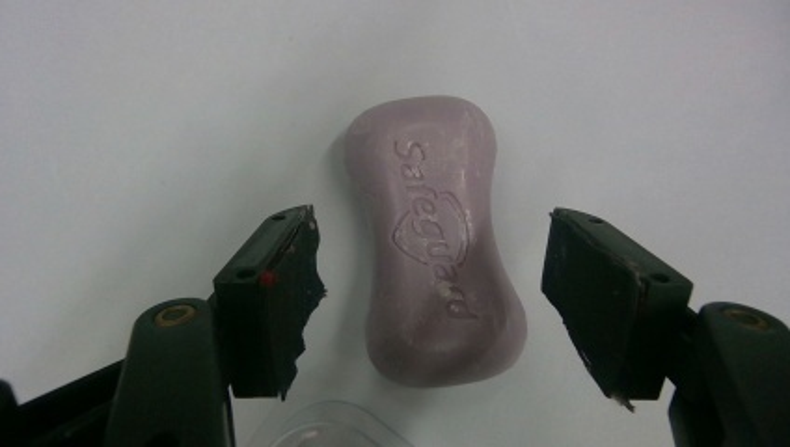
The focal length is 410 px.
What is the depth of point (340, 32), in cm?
16.4
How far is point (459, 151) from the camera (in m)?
0.125
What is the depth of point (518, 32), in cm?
16.2
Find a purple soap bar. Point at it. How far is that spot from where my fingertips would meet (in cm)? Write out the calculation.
Where the fingertips would meet: pixel (429, 250), depth ≈ 11.4 cm
Purple soap bar: pixel (446, 317), depth ≈ 11.8 cm
Forward = object depth - fingertip depth = 11.8 - 11.4 = 0.4 cm
Right of the fingertips ≈ 0.5 cm
Down from the fingertips ≈ 2.0 cm
Total distance = √(forward² + right² + down²) = √(0.4² + 0.5² + 2.0²) = 2.1 cm
